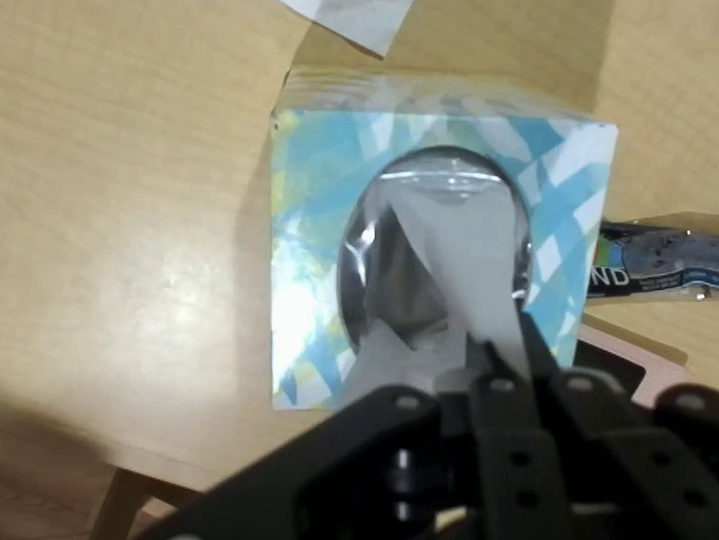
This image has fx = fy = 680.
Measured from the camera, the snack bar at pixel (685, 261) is 0.363 m away.
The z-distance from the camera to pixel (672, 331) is 0.397 m.
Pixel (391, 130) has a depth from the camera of 0.213 m.
